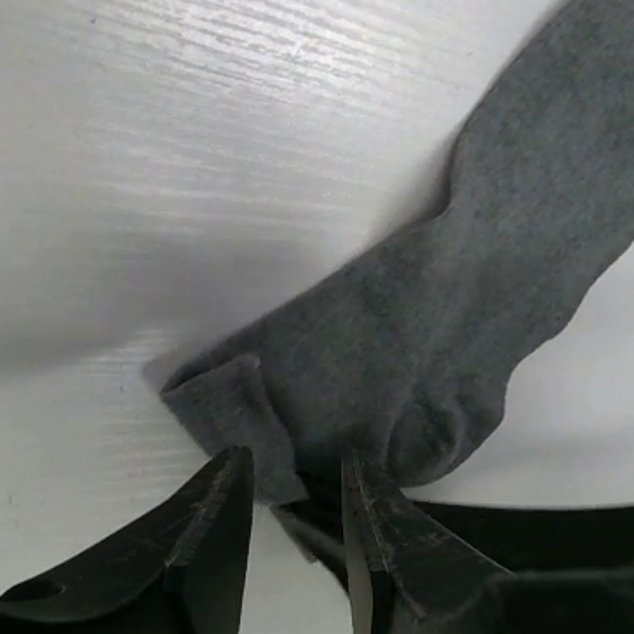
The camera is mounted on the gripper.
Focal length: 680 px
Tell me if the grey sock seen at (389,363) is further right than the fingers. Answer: Yes.
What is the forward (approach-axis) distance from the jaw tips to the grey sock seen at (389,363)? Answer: 5.9 cm.
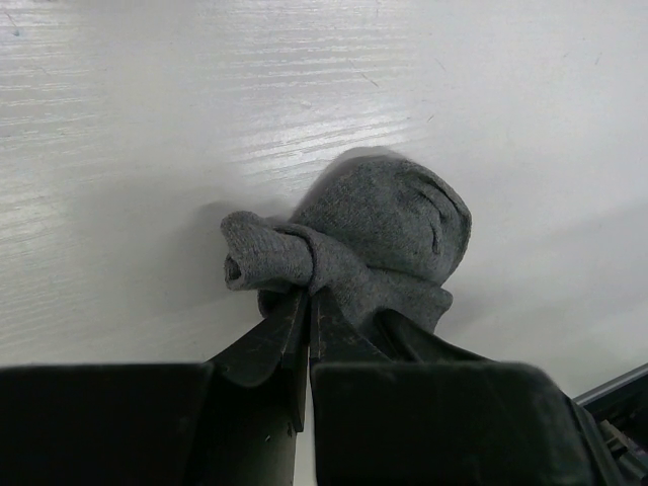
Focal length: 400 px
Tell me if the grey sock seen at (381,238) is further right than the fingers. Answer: Yes.
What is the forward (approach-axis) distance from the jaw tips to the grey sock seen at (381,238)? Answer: 1.8 cm.
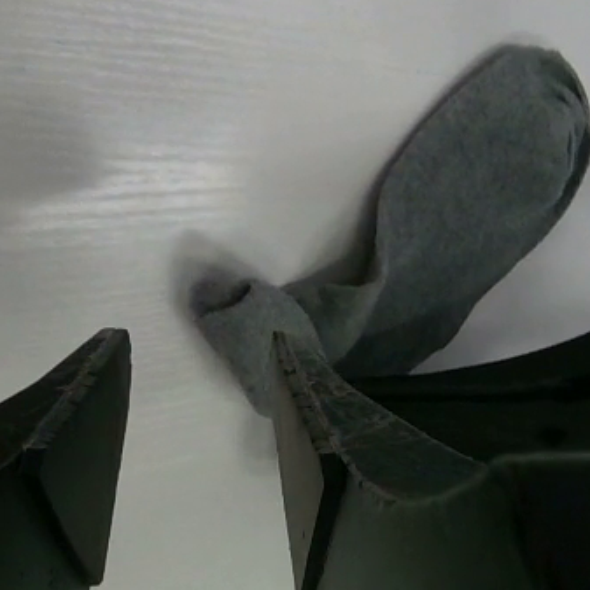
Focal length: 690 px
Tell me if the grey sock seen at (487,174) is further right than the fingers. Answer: Yes.
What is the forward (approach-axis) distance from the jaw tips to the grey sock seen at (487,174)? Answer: 9.6 cm.
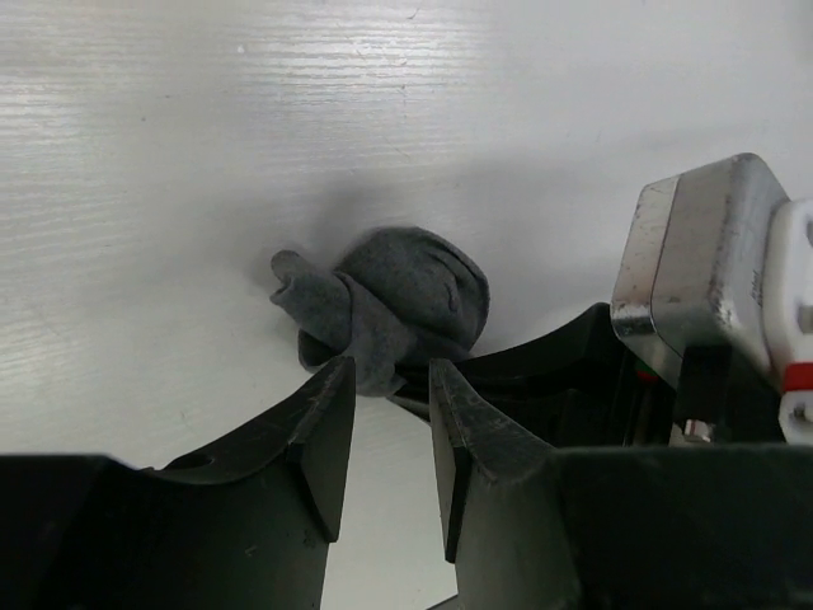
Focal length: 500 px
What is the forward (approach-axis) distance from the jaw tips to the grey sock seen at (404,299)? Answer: 5.9 cm.
